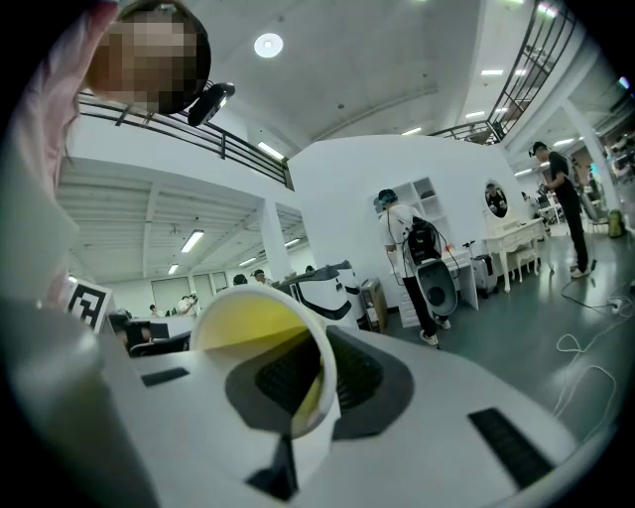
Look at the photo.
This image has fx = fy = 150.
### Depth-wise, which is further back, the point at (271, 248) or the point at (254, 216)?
the point at (254, 216)

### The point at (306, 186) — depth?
2.83 m

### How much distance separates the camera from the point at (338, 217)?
2.51 m

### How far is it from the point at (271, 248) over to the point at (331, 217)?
1.17 m

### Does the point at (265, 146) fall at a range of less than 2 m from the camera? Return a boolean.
false

